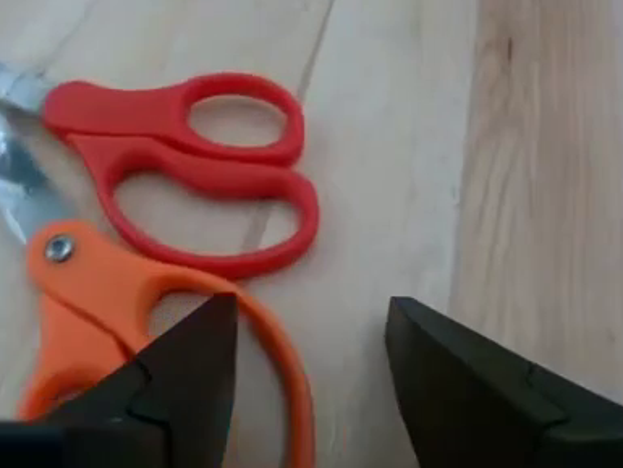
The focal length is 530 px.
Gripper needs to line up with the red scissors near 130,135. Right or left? left
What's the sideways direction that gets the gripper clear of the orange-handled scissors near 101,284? right
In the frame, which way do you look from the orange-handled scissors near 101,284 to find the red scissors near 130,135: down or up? up
